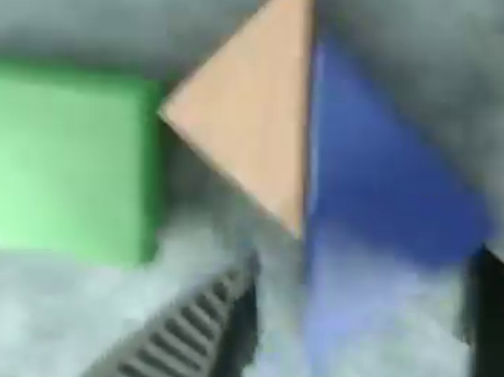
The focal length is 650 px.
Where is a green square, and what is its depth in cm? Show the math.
Location: (56, 158)
Endpoints: (54, 248), (61, 59)
Apparent span = √((61 − 54)² + (248 − 59)²) = 189 px
True span ≈ 3.3 cm
Distance = focal length × true span ÷ apparent span = 650 × 3.3 ÷ 189 = 11.3 cm
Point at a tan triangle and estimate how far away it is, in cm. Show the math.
Location: (254, 115)
Endpoints: (170, 94), (308, 102)
Apparent span = √((308 − 170)² + (102 − 94)²) = 138 px
True span ≈ 2.3 cm
Distance = focal length × true span ÷ apparent span = 650 × 2.3 ÷ 138 = 10.8 cm
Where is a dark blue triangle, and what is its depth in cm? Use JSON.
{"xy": [376, 174], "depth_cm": 11.3}
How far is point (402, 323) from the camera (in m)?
0.134
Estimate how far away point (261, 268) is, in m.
0.129
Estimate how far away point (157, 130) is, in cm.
11.4
